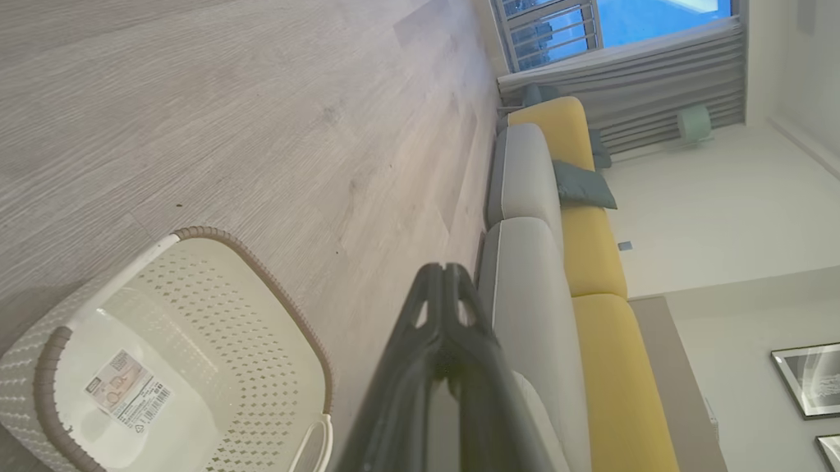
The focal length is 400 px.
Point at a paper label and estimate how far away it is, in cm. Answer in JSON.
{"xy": [130, 393], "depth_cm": 43.2}
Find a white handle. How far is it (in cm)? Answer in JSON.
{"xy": [323, 420], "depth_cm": 51.4}
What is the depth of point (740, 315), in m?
2.63
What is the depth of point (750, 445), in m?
2.04
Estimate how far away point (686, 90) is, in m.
3.67
